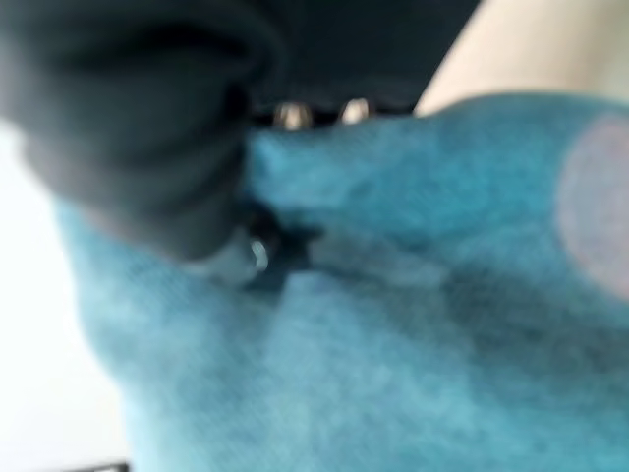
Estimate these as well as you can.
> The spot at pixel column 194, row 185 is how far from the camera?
2.4 inches
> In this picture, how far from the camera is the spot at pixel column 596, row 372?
2.7 inches
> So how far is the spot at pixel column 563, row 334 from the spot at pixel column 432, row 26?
3.0 inches
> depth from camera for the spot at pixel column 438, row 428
2.8 inches
